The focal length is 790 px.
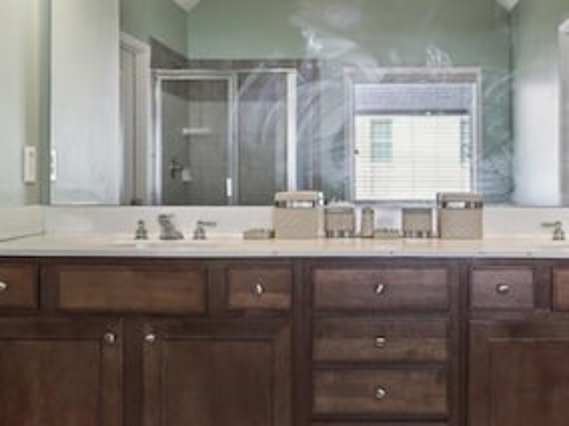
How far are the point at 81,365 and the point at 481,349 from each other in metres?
1.09

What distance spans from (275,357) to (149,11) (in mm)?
1271

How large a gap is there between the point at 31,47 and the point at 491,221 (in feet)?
5.35

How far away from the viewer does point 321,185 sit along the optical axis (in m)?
2.66

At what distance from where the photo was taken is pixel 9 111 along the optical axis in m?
2.57

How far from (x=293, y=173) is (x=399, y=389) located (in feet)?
2.80

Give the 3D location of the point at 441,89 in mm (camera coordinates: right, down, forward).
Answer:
(531, -419, 2613)

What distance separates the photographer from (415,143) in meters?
2.62

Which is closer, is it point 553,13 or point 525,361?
point 525,361

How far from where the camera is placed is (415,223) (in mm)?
2516

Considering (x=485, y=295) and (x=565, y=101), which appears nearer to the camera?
(x=485, y=295)

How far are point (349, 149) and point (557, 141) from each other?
27.7 inches

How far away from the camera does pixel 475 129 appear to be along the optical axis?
260 cm

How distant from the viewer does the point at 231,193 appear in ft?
8.87

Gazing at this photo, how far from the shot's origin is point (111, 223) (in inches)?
108

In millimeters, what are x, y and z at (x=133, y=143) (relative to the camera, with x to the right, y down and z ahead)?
(-504, -240, 2743)

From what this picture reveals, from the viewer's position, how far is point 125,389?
2245 mm

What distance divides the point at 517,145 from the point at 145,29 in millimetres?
1316

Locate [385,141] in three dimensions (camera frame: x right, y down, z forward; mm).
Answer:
(342, -243, 2637)

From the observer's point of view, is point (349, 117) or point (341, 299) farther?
point (349, 117)

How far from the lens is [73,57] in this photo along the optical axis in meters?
2.76
